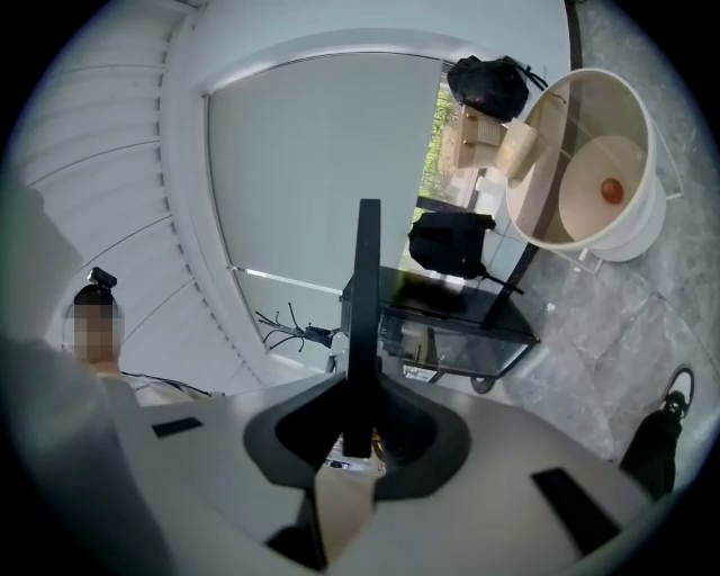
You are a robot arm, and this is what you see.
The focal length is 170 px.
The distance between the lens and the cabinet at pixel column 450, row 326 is sixty-nine centimetres.
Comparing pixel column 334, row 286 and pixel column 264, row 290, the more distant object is pixel column 264, row 290.
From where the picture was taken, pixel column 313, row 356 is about two hundred thirty-three centimetres away.
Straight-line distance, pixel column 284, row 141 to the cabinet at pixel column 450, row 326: one hundred forty-seven centimetres.
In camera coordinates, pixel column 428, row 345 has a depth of eighty-two centimetres.
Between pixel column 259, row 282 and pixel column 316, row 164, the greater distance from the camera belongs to pixel column 259, row 282.
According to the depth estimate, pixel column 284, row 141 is eighty-six centimetres from the camera.
